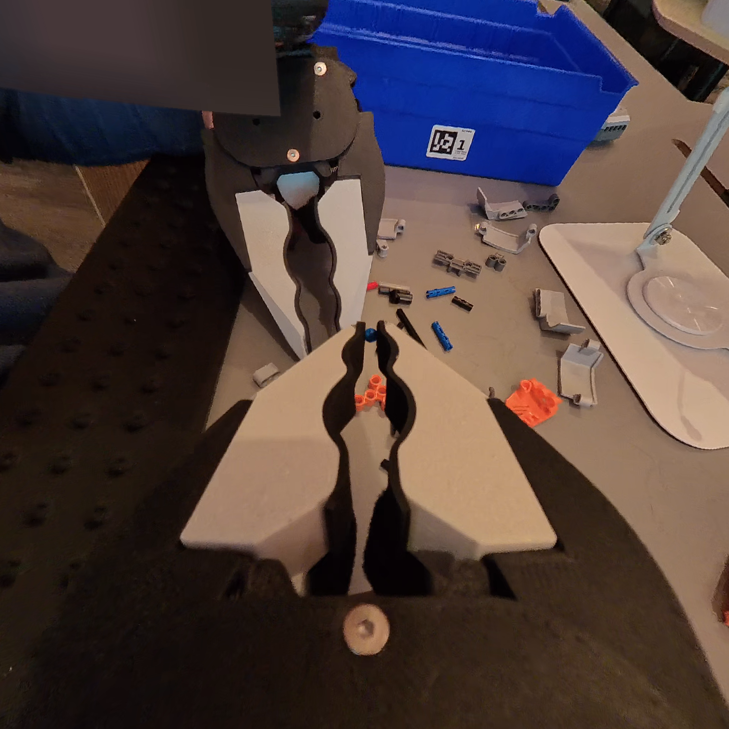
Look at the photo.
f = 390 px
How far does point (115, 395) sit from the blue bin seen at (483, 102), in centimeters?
roughly 36.2 cm
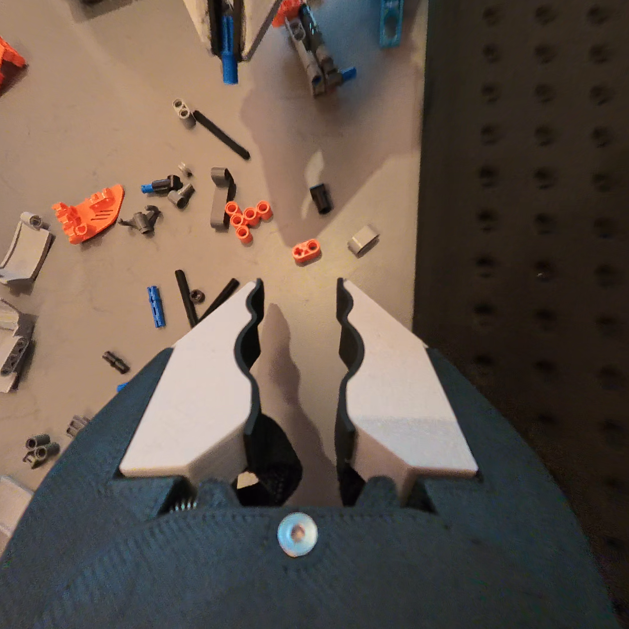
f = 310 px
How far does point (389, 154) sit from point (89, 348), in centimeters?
roughly 20.4 cm
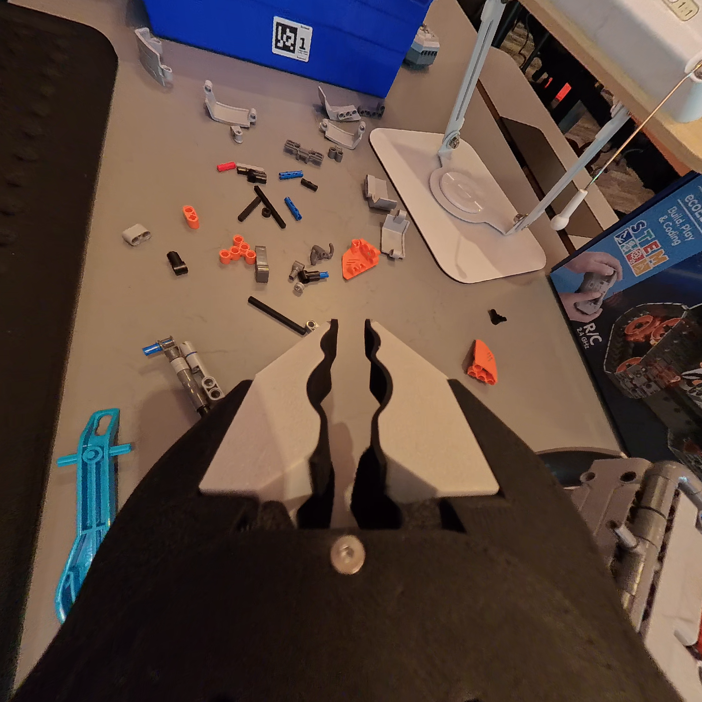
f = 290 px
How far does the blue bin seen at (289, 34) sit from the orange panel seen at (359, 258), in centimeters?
roughly 26.9 cm
